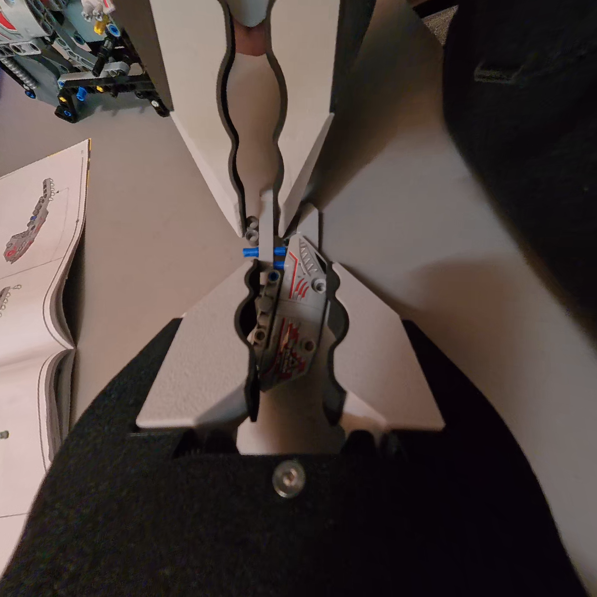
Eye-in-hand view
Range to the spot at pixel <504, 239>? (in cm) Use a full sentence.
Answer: The spot at pixel <504, 239> is at a depth of 13.8 cm.
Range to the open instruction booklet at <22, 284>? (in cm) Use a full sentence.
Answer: The open instruction booklet at <22, 284> is at a depth of 19.2 cm.
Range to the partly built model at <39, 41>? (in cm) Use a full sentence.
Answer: The partly built model at <39, 41> is at a depth of 18.6 cm.
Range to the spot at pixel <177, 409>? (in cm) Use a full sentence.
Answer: The spot at pixel <177, 409> is at a depth of 6.6 cm.
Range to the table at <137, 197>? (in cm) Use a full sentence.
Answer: The table at <137, 197> is at a depth of 20.6 cm.
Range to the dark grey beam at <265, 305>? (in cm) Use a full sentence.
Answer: The dark grey beam at <265, 305> is at a depth of 13.9 cm.
